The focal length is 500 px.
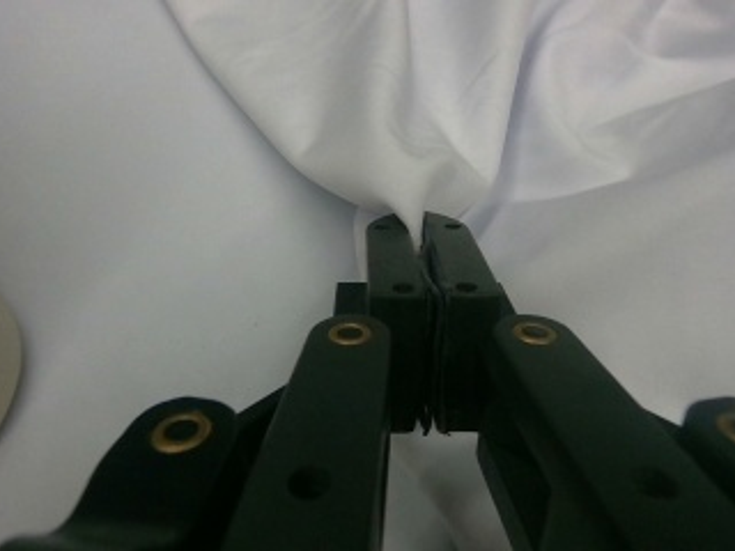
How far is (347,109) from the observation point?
135mm

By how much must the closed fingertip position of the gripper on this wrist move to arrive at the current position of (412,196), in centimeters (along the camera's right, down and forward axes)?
(0.4, -1.4, 0.6)

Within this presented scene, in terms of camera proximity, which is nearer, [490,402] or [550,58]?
[490,402]

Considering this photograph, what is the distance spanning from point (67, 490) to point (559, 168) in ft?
0.442

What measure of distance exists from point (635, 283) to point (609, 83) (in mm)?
65

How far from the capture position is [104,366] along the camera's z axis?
11.9 centimetres

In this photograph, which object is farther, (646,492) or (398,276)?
(398,276)

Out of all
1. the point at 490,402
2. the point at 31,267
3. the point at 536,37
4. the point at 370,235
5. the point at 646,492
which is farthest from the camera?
the point at 536,37

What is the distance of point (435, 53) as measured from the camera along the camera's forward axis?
15.1 cm

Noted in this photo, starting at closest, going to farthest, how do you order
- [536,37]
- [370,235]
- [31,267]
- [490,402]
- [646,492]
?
[646,492]
[490,402]
[370,235]
[31,267]
[536,37]

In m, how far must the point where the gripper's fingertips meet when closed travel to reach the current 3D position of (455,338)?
0.031

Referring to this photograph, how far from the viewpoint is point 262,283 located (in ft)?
0.414

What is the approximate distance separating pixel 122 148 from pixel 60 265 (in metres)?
0.042

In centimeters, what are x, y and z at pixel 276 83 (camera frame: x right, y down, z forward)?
(-2.7, -5.8, 15.1)

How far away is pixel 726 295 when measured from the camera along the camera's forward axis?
11.4 centimetres

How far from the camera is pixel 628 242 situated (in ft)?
0.403

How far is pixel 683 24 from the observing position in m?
0.160

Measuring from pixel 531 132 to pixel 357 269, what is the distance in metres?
0.060

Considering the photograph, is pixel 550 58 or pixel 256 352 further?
pixel 550 58

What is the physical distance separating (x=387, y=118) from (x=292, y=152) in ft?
0.090

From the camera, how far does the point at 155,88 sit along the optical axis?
0.542ft

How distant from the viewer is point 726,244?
12.0 cm

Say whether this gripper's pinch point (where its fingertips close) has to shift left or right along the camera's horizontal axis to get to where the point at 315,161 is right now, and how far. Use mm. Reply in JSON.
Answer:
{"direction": "left", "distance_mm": 20}

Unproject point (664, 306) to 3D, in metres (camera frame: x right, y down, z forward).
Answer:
(0.069, 0.007, 0.114)

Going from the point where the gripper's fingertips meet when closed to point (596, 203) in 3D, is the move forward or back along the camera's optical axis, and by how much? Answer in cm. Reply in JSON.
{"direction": "forward", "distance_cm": 2.1}

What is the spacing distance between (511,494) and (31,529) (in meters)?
0.097

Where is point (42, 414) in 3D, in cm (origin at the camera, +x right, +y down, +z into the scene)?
(-7.4, 3.2, 11.4)
